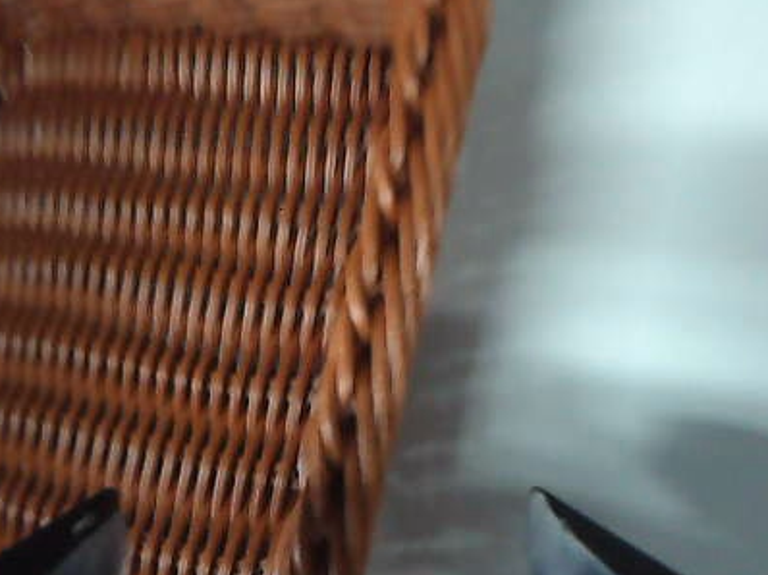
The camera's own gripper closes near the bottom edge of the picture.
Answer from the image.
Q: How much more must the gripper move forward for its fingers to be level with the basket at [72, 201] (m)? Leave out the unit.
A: 0.142
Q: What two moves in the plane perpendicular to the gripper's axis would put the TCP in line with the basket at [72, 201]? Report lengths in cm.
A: 7.3 left and 2.0 up
